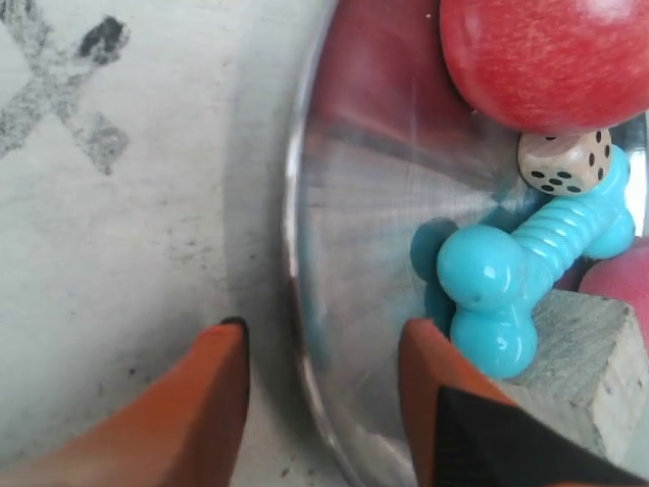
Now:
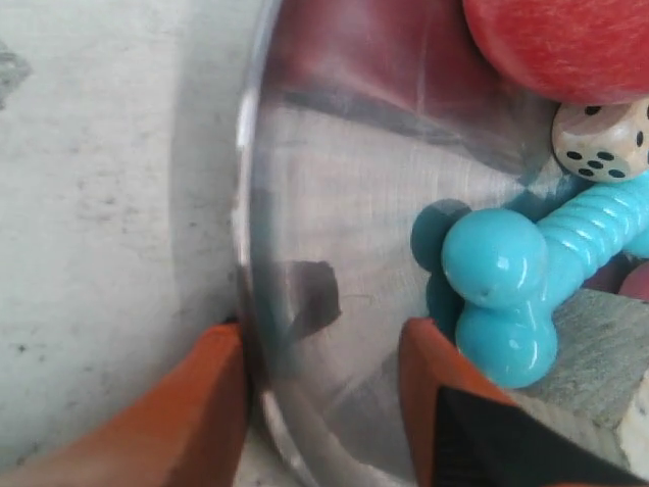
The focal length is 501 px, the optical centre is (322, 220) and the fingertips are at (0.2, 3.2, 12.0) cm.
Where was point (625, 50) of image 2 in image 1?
[581, 97]
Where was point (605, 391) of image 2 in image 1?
[578, 376]
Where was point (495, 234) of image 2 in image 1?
[481, 248]
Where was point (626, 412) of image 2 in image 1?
[596, 393]
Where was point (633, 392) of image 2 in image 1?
[600, 375]
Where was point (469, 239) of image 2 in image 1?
[460, 253]
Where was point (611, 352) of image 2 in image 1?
[580, 342]
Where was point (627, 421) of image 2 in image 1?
[597, 399]
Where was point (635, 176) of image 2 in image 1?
[589, 190]
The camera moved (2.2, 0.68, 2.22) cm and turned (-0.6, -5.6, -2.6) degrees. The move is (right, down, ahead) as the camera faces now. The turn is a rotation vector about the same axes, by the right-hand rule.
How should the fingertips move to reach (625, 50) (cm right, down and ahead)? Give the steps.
Match in image 1: (581, 97)
Lens distortion: small
Corrected for the turn = (581, 97) rotated by (0.6, 5.6, 2.6) degrees = (653, 98)
Disparity in y = 98 − 50 = 48 px
Pixels from centre = 98 − 220 = -122 px
Depth = (focal length × move down − pixels from centre × move ahead) ÷ disparity = (501 × 0.68 − (-122) × 2.22) ÷ 48 = (340.68 − (-270.84)) ÷ 48 = 611.52 ÷ 48 = 12.7 cm
Right of the camera = (x − centre x) × depth ÷ focal length = (625 − 322) × 12.7 ÷ 501 = 7.7 cm
Down from the camera = (y − centre y) × depth ÷ focal length = (50 − 220) × 12.7 ÷ 501 = -4.3 cm
Offset = (right, down, depth) − fingertips = (7.7, -4.3, 12.7) − (0.2, 3.2, 12.0) = (7.5, -7.5, 0.7) cm
Is that point where the fingertips would close? no
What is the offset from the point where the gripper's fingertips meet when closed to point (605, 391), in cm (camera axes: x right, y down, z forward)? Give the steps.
Match in image 1: (578, 376)
Lens distortion: small
Corrected for the turn = (578, 376) rotated by (0.6, 5.6, 2.6) degrees = (634, 392)
Disparity in x = 634 − 605 = 29 px
Pixels from centre = 634 − 322 = 312 px
Depth = (focal length × move right − pixels from centre × move ahead) ÷ disparity = (501 × 2.2 − 312 × 2.22) ÷ 29 = (1102.2 − 692.64) ÷ 29 = 409.56 ÷ 29 = 14.1 cm
Right of the camera = (x − centre x) × depth ÷ focal length = (605 − 322) × 14.1 ÷ 501 = 8.0 cm
Down from the camera = (y − centre y) × depth ÷ focal length = (391 − 220) × 14.1 ÷ 501 = 4.8 cm
Offset = (right, down, depth) − fingertips = (8.0, 4.8, 14.1) − (0.2, 3.2, 12.0) = (7.8, 1.6, 2.1) cm
Is that point where the fingertips would close? no
